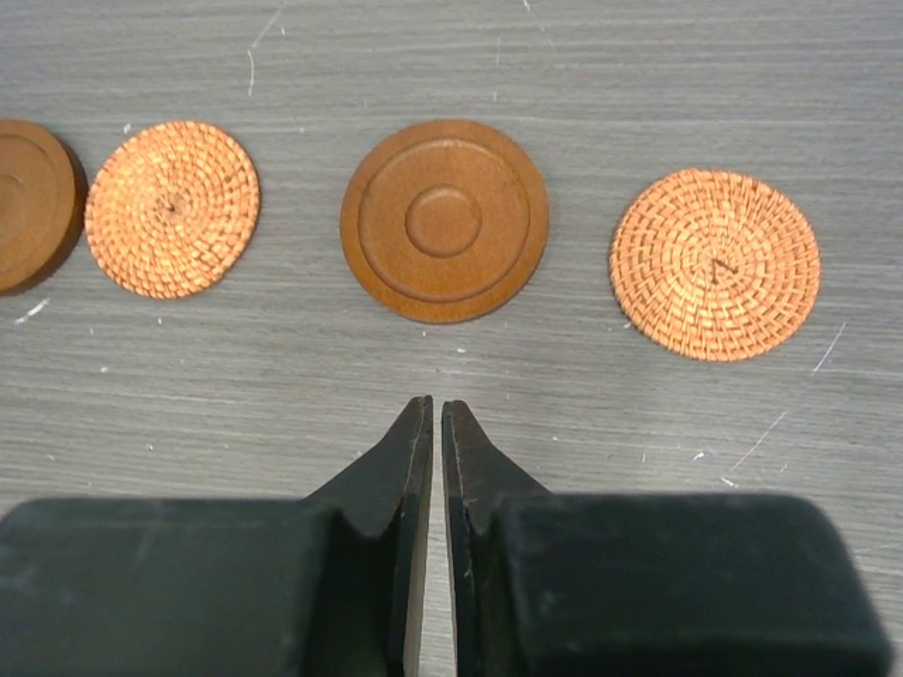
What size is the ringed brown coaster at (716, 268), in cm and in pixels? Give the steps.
Real size ≈ 9.9 cm
Opposite edges: (614, 240), (818, 291)
Size in pixels = sqrt((818 - 614)^2 + (291 - 240)^2) = 210 px
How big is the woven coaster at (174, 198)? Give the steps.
Real size ≈ 10.5 cm
Opposite edges: (132, 289), (213, 127)
Size in pixels = sqrt((213 - 132)^2 + (289 - 127)^2) = 181 px
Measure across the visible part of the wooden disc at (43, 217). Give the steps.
Real size ≈ 9.2 cm
Opposite edges: (43, 127), (43, 279)
Size in pixels = 279 - 127 = 152 px
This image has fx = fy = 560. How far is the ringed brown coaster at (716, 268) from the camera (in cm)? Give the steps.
Depth = focal length * real size / size in pixels = 560 * 9.9 / 210 = 26.4 cm
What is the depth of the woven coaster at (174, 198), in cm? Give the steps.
Depth = focal length * real size / size in pixels = 560 * 10.5 / 181 = 32.5 cm
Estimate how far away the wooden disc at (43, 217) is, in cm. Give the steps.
Depth = focal length * real size / size in pixels = 560 * 9.2 / 152 = 33.9 cm
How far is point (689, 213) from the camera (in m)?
0.276
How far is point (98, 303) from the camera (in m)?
0.319
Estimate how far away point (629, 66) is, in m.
0.297
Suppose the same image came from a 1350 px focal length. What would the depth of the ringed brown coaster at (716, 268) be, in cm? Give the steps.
Depth = focal length * real size / size in pixels = 1350 * 9.9 / 210 = 63.6 cm
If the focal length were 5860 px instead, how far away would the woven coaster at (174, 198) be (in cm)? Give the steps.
Depth = focal length * real size / size in pixels = 5860 * 10.5 / 181 = 339.9 cm
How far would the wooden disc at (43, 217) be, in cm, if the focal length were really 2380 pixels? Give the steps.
Depth = focal length * real size / size in pixels = 2380 * 9.2 / 152 = 144.1 cm
